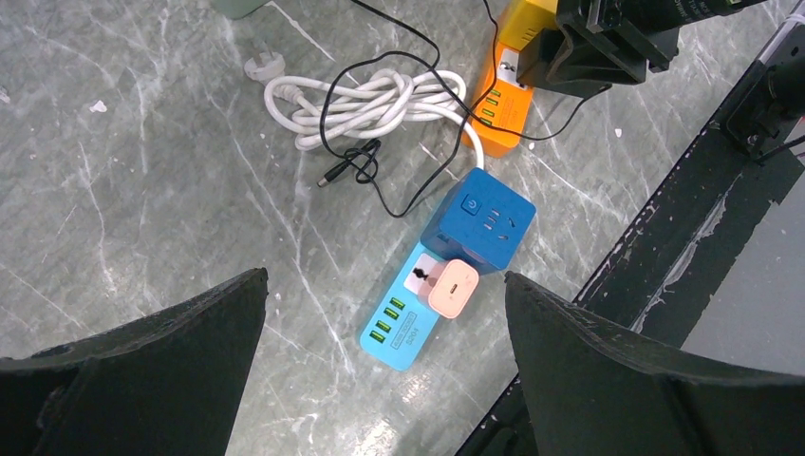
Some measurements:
Prompt: Along the approach direction, how far is the teal power strip located at <403, 318> past the fingertips? (in mm)
Response: 78

Prompt: How far forward is the blue plug, measured from the fingertips along where the gripper points? (in mm)
Response: 107

Prompt: How far is the blue plug displaced sideways from the gripper fingers? (in mm)
Response: right 58

Prompt: Determine the left-right offset of the teal power strip located at <403, 318> from the fingertips. (in mm)
Response: right 7

